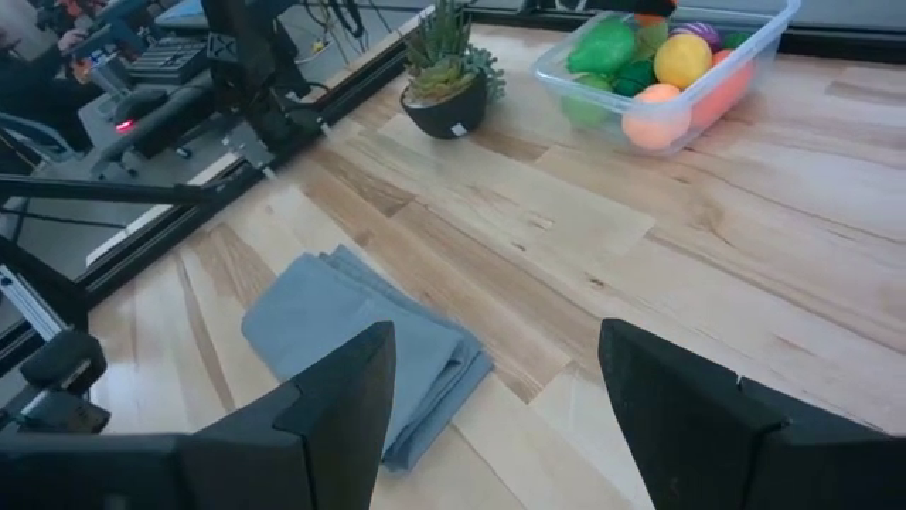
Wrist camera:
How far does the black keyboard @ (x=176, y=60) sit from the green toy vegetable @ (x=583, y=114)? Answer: That's roughly 1001 mm.
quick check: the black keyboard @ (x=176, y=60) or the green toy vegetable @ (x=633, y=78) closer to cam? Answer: Closer: the green toy vegetable
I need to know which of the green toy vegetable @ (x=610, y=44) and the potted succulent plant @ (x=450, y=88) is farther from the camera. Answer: That would be the potted succulent plant.
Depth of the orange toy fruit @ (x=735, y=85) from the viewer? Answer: The depth is 374 mm.
